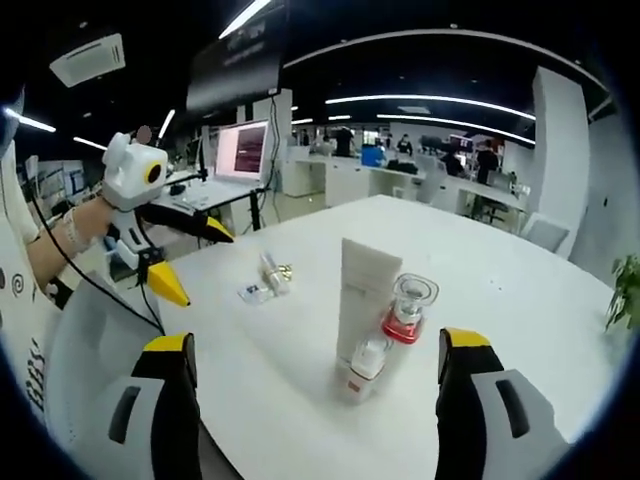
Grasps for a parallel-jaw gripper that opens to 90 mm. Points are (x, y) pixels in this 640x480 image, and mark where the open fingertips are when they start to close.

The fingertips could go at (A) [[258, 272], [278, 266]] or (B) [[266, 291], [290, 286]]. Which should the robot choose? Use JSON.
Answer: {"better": "A", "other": "slips"}

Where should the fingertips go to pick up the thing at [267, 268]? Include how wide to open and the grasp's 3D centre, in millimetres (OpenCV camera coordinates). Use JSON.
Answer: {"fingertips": [[255, 276], [284, 267]], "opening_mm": 71, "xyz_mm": [-103, 70, 461]}

